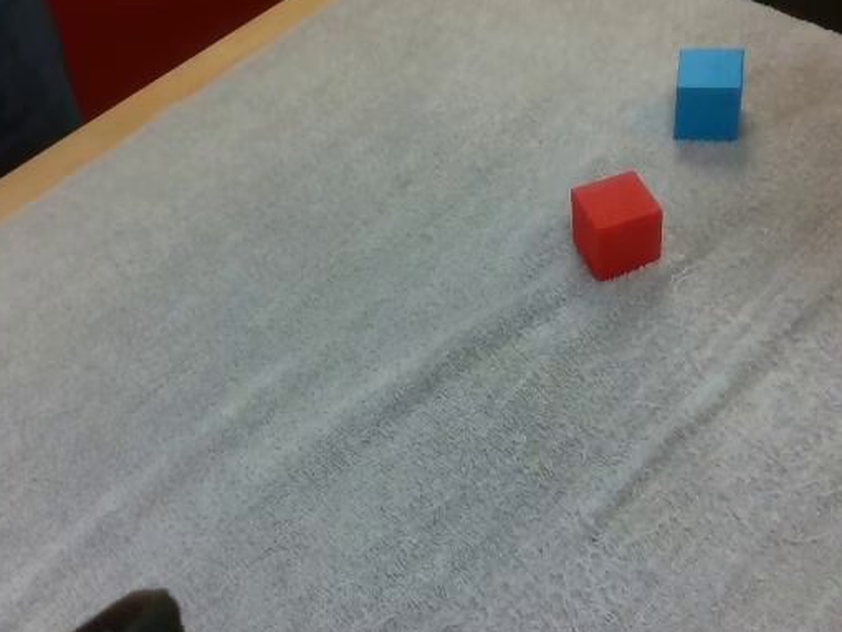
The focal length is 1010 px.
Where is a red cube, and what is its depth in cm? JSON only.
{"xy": [616, 217], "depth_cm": 54.5}
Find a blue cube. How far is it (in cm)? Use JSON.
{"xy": [708, 71], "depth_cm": 61.4}
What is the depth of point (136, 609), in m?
0.090
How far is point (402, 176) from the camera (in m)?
0.641
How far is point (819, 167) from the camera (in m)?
0.611
